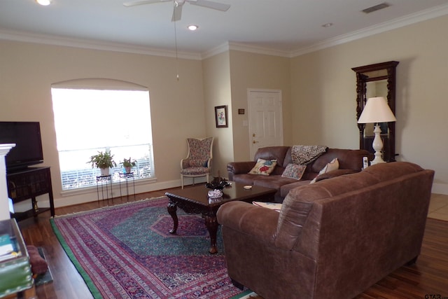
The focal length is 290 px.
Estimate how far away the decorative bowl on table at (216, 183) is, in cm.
314.0
